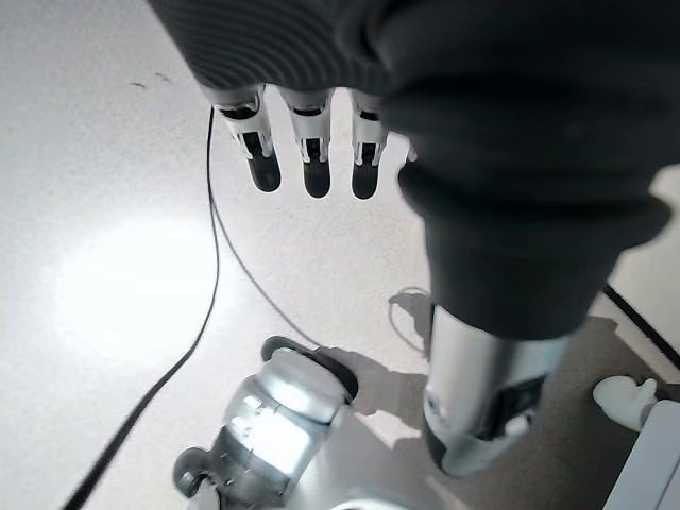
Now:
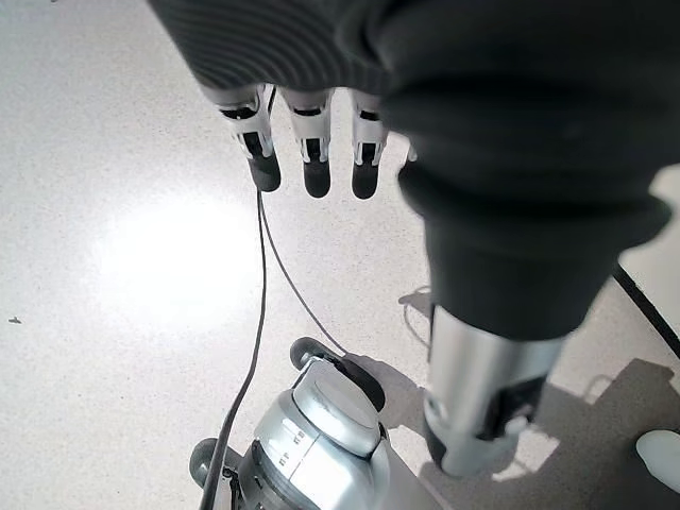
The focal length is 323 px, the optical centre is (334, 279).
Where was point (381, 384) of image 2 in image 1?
[355, 371]
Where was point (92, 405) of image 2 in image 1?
[63, 435]
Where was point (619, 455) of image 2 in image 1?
[579, 405]
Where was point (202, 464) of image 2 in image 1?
[185, 474]
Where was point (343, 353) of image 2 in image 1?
[316, 346]
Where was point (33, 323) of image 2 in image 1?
out of view
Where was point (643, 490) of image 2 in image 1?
[606, 434]
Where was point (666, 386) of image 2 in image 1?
[612, 336]
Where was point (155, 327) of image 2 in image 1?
[121, 347]
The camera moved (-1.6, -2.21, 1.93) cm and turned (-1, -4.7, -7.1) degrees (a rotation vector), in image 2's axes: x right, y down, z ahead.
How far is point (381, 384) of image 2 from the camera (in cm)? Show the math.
Same point in image 1: (355, 371)
Lens distortion: small
With the camera's turn undone = (355, 371) rotated by (1, 4.7, 7.1) degrees = (370, 369)
Disparity in y = 369 - 384 = -15 px
Pixels from centre = 369 - 279 = 90 px
Depth = (focal length * move down - pixels from centre * move ahead) / disparity = (323 * (-2.21) - 90 * 1.93) / (-15) = (-713.83 - 173.7) / (-15) = -887.53 / (-15) = 59.2 cm
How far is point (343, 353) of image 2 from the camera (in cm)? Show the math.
Same point in image 1: (316, 346)
Lens distortion: small
With the camera's turn undone = (316, 346) rotated by (1, 4.7, 7.1) degrees = (335, 339)
Disparity in y = 339 - 353 = -14 px
Pixels from centre = 339 - 279 = 60 px
Depth = (focal length * move down - pixels from centre * move ahead) / disparity = (323 * (-2.21) - 60 * 1.93) / (-14) = (-713.83 - 115.8) / (-14) = -829.63 / (-14) = 59.3 cm
